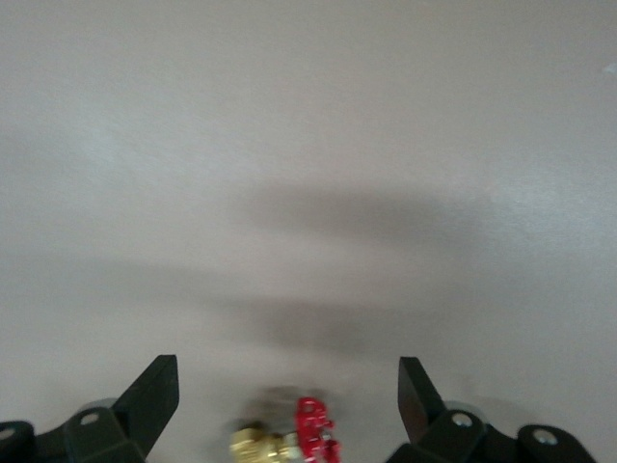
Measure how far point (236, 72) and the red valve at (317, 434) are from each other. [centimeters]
Estimated: 24.1cm.

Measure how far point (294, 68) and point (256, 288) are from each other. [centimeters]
Estimated: 15.0cm.

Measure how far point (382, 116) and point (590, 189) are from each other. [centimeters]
Estimated: 15.9cm.

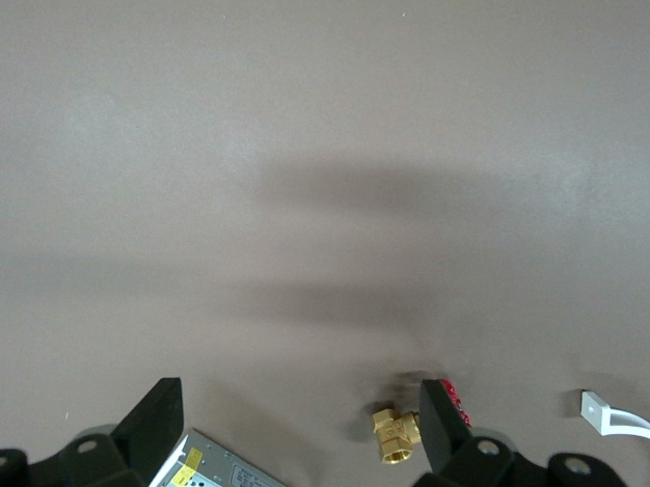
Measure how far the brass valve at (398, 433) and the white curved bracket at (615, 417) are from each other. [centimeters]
Estimated: 18.9cm.

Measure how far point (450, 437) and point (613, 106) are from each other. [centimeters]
Estimated: 30.3cm.

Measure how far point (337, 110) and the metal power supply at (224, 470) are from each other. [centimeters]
Estimated: 29.1cm.

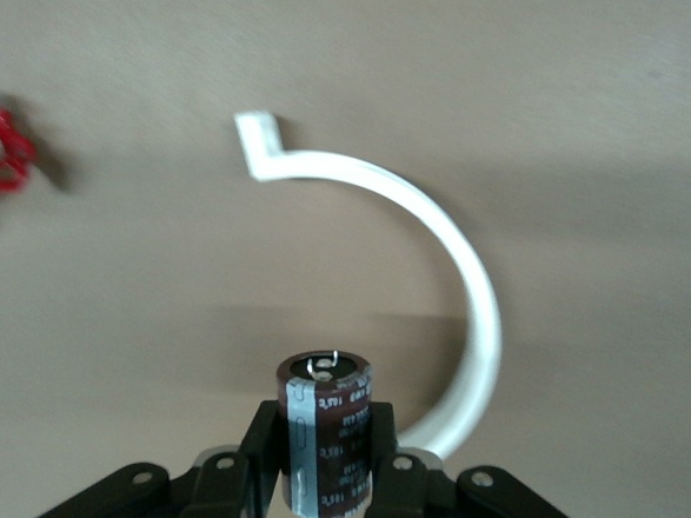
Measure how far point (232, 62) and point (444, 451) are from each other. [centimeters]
Estimated: 19.6cm.

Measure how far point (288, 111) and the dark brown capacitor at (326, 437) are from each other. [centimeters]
Estimated: 13.6cm.

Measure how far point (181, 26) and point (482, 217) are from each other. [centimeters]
Estimated: 15.3cm.

